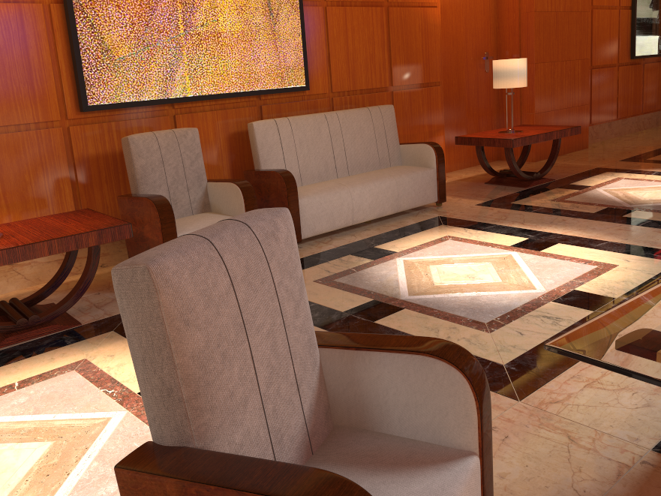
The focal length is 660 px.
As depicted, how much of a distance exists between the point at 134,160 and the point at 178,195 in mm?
376

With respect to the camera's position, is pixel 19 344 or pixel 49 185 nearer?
pixel 19 344

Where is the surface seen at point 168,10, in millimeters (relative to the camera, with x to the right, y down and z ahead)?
(-1180, -1731, 4789)

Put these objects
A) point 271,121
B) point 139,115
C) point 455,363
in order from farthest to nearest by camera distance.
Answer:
point 271,121 → point 139,115 → point 455,363

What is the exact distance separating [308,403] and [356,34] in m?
5.00

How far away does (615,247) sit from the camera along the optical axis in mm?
4439

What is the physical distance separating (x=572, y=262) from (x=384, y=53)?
10.1 feet

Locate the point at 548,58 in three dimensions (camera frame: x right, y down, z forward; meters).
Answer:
(2.66, -2.32, 7.98)

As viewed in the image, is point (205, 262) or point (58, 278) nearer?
point (205, 262)

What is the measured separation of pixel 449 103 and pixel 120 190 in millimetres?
4259

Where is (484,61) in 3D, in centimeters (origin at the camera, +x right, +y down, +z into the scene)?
(188, -228, 800)

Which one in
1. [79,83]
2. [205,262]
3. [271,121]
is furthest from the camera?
[271,121]

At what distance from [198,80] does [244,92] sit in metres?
0.42

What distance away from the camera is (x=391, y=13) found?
633 centimetres

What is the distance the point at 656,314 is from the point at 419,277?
2.13 metres

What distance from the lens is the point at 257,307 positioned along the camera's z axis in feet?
5.02

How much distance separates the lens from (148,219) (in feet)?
13.7

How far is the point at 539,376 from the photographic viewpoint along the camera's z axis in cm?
277

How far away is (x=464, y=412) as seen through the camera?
1.65 meters

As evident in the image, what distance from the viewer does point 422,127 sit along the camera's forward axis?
6867 millimetres

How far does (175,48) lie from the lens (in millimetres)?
4874

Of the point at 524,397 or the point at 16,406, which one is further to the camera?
the point at 16,406

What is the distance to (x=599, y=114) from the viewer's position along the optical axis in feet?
30.6
